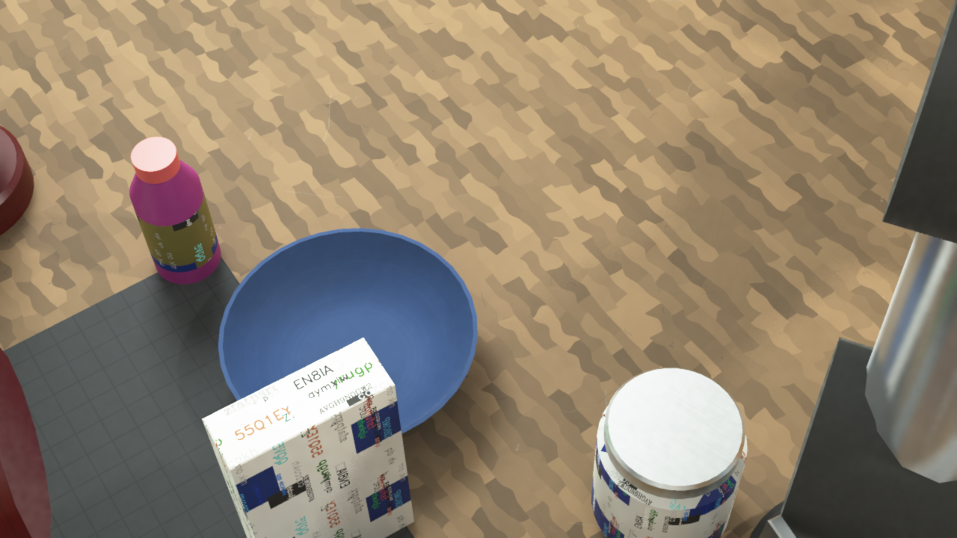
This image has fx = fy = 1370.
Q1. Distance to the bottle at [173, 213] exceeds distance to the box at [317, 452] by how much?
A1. Approximately 7.1 inches

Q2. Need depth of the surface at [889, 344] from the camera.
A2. Approximately 24.9 inches

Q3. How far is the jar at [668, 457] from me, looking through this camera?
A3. Approximately 31.1 inches

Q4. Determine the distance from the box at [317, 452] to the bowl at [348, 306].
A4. Approximately 9.3 inches

